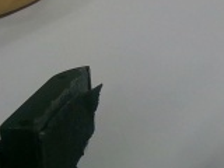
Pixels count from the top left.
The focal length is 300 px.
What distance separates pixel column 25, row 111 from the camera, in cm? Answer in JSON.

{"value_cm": 7.5}

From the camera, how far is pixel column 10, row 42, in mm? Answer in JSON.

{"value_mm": 233}

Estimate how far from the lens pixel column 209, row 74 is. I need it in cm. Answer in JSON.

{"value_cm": 20.7}

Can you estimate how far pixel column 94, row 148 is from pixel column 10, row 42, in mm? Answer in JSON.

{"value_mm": 104}

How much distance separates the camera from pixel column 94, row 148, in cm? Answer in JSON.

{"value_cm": 18.1}

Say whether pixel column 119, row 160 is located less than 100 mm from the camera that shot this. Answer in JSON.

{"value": false}

